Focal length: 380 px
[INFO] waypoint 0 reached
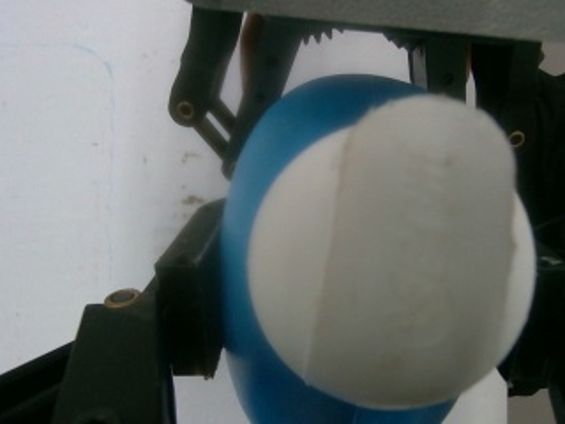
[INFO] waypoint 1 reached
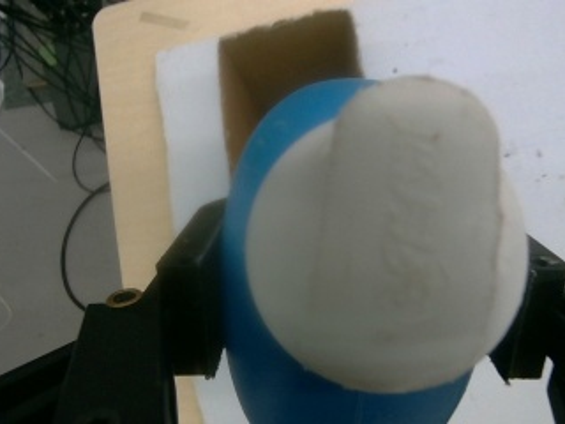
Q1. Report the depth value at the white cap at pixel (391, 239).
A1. 5.6 centimetres

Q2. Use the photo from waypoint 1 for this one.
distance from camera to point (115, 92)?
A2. 49.0 centimetres

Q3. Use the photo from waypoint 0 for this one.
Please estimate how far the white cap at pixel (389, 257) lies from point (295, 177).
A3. 2.0 centimetres

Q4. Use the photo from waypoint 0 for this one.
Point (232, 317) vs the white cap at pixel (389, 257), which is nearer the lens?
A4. the white cap at pixel (389, 257)

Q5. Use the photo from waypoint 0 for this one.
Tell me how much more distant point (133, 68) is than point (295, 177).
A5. 23.2 centimetres

